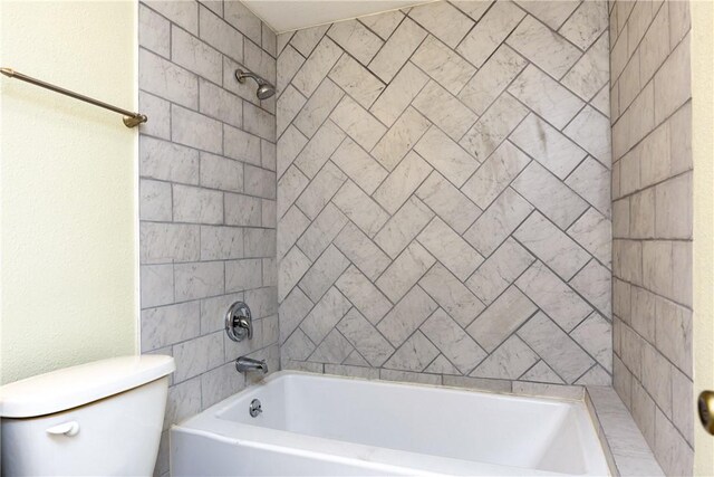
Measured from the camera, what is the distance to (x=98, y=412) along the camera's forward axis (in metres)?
1.05

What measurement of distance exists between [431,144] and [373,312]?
2.88 ft

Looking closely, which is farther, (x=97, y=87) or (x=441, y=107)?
(x=441, y=107)

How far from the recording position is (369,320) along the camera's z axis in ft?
7.06

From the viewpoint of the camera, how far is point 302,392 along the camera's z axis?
220 centimetres

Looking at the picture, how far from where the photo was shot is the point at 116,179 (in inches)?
55.1

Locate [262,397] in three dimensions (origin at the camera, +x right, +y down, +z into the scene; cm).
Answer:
(-45, 76, 202)

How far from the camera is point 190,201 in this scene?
1688 millimetres

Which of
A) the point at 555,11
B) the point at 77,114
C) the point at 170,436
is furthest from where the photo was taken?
the point at 555,11

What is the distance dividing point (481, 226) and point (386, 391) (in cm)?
92

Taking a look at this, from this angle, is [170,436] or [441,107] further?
[441,107]

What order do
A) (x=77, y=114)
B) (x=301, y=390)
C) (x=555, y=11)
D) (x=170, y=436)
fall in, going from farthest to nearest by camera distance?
1. (x=301, y=390)
2. (x=555, y=11)
3. (x=170, y=436)
4. (x=77, y=114)

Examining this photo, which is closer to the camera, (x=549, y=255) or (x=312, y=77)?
(x=549, y=255)

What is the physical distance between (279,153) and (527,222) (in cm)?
133

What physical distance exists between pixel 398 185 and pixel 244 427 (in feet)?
4.15

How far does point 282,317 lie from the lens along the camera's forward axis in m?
2.31

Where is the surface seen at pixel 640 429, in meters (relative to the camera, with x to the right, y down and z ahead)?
(0.89, 0.60, 1.32)

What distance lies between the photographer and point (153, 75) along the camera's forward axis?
153 cm

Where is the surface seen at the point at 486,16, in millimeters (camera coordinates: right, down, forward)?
(601, -1027, 1948)

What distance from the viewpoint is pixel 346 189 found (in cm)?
219

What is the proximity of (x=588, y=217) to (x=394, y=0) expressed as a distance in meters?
1.35

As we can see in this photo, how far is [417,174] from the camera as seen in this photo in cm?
206

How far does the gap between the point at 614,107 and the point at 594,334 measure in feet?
3.11
